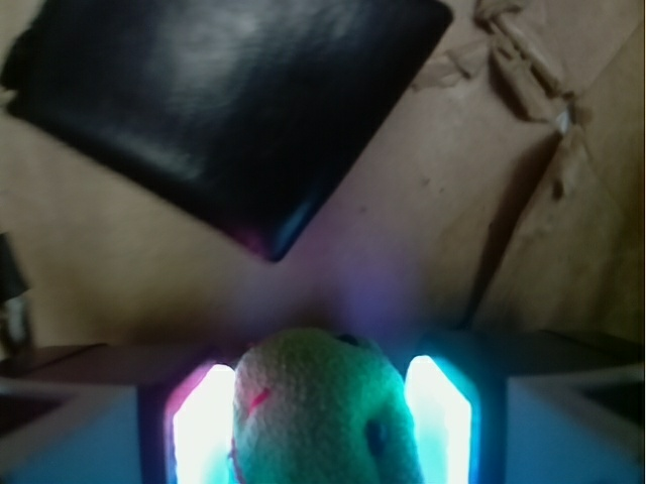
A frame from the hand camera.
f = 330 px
| pixel (405, 330) to the black square block @ (232, 101) straight line (cm) | 5.7 |
| the black square block @ (232, 101) camera depth (cm) | 3.9 |
| camera proximity pixel (139, 117) vs pixel (609, 301) | pixel (139, 117) |
| pixel (609, 301) ↔ pixel (139, 117) distance (cm) | 9.8 |
| pixel (405, 330) camera range (cm) | 7.2 |
| est. distance pixel (471, 54) to pixel (61, 336) (cm) | 10.2 |
| pixel (330, 300) range from camera (cm) | 7.0 |
| pixel (61, 336) camera depth (cm) | 7.2 |
